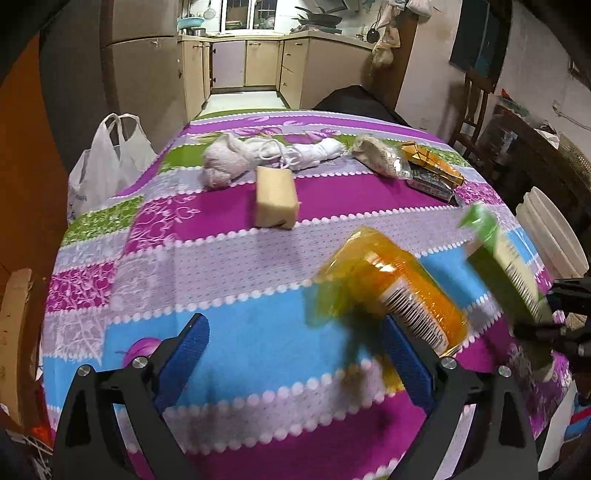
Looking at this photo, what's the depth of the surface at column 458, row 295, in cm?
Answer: 15.7 centimeters.
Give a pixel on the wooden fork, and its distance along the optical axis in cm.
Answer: I can't see the wooden fork here.
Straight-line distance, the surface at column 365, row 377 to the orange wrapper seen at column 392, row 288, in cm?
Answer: 5.6 centimeters.
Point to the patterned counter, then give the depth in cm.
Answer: column 259, row 295, 14.2 centimeters
